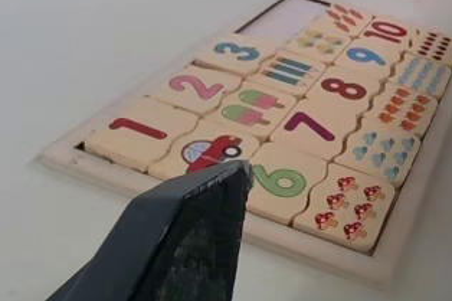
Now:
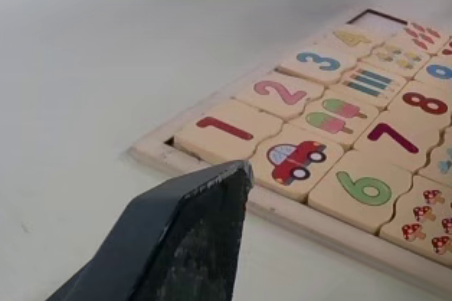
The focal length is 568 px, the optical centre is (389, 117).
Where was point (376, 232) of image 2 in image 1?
[289, 223]
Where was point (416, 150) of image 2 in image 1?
[333, 138]
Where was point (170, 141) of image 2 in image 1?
[81, 146]
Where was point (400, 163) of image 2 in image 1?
[316, 152]
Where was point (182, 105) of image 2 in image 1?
[93, 108]
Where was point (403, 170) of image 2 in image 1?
[319, 159]
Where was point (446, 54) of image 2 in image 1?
[368, 35]
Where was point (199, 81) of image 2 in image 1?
[112, 79]
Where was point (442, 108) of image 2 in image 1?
[361, 93]
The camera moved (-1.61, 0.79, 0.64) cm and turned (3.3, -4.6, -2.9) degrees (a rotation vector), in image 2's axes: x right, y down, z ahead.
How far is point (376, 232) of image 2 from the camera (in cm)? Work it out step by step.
In image 1: (289, 223)
Lens distortion: small
Corrected for the turn = (289, 223) rotated by (-3.3, 4.6, 2.9) degrees = (328, 252)
Disparity in x = 328 - 376 = -48 px
Pixels from centre = 328 - 389 = -61 px
Depth = (focal length * move right - pixels from centre * move ahead) / disparity = (568 * (-1.61) - (-61) * 0.64) / (-48) = (-914.48 - (-39.04)) / (-48) = -875.44 / (-48) = 18.2 cm
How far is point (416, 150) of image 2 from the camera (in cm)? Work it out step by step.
In image 1: (333, 138)
Lens distortion: small
Corrected for the turn = (333, 138) rotated by (-3.3, 4.6, 2.9) degrees = (377, 169)
Disparity in x = 377 - 416 = -39 px
Pixels from centre = 377 - 389 = -12 px
Depth = (focal length * move right - pixels from centre * move ahead) / disparity = (568 * (-1.61) - (-12) * 0.64) / (-39) = (-914.48 - (-7.68)) / (-39) = -906.8 / (-39) = 23.3 cm
